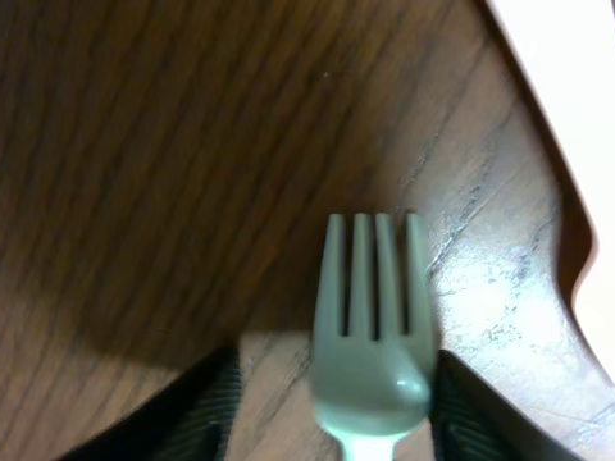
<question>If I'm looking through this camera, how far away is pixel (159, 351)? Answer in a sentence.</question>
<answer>From where the picture was taken, pixel (159, 351) is about 9.6 cm away.</answer>
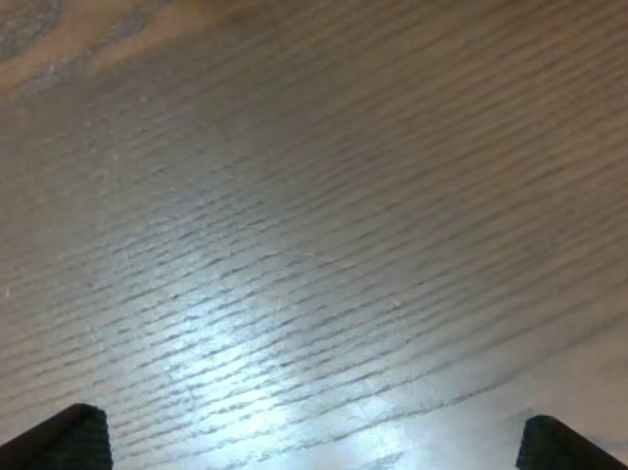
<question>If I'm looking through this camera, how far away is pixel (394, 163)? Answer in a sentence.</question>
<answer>From where the picture was taken, pixel (394, 163) is about 19.4 cm away.</answer>
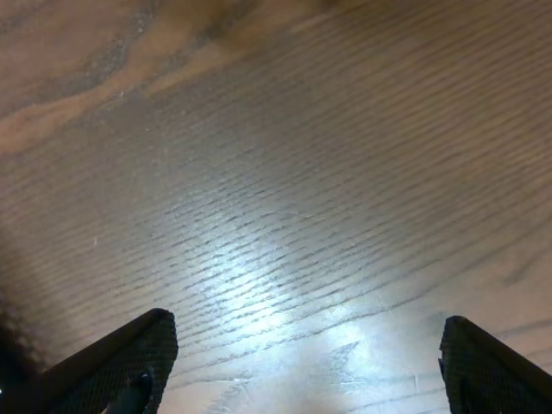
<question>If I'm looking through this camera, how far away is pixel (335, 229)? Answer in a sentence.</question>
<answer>From where the picture was taken, pixel (335, 229) is about 20.7 cm away.</answer>
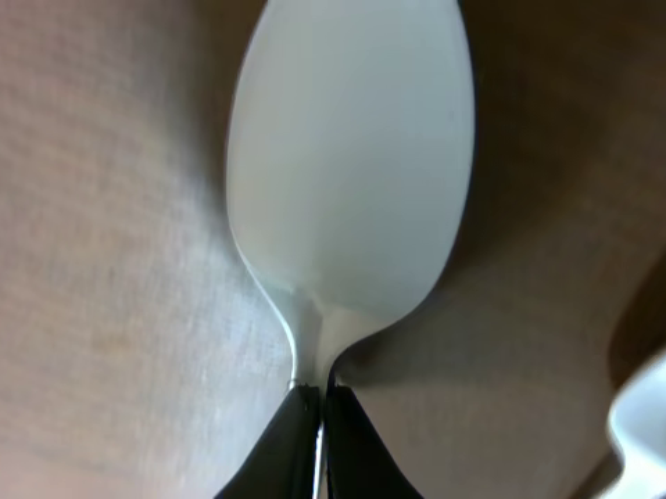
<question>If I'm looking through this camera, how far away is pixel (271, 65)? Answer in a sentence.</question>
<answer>From where the picture was taken, pixel (271, 65) is about 6.4 cm away.</answer>
